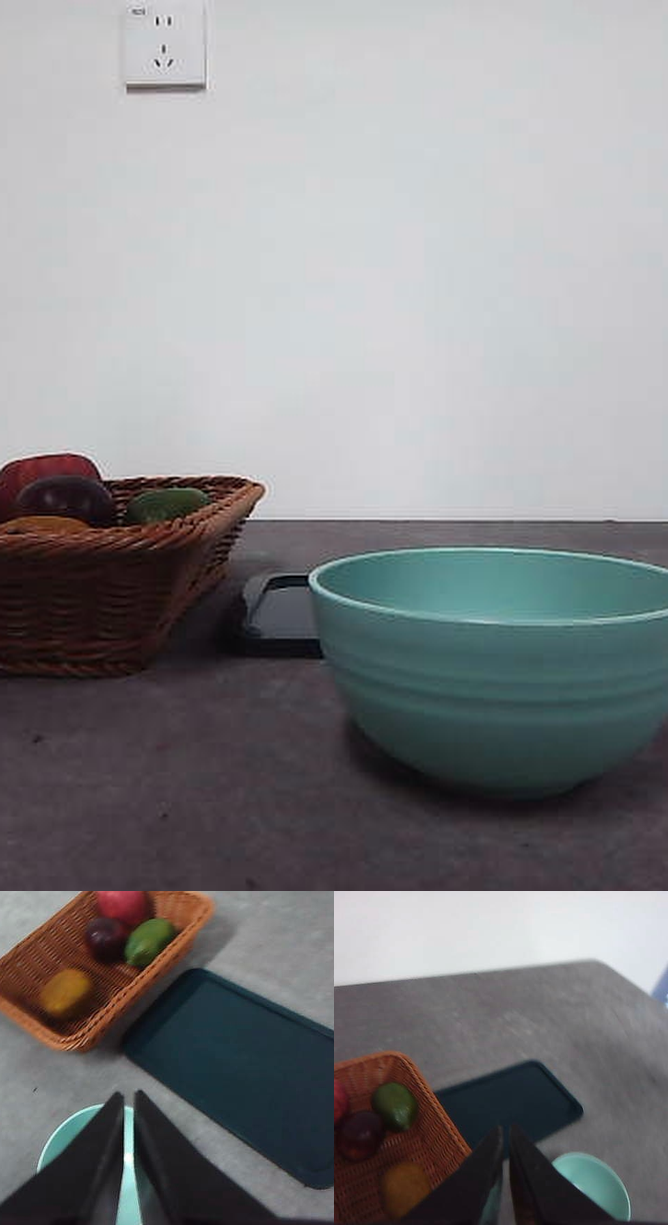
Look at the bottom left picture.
Question: How far forward is the plate near (262, 1067), measured from the fingertips along where the gripper points, in inches?
Answer: 11.5

Question: Could you tell me how far to the left or right the plate near (262, 1067) is from the fingers, in inches? Count right as positive.
Answer: +5.8

Question: Figure out the distance from the fingertips to the yellow-brown fruit near (66, 991). (in inches)
Answer: 15.5

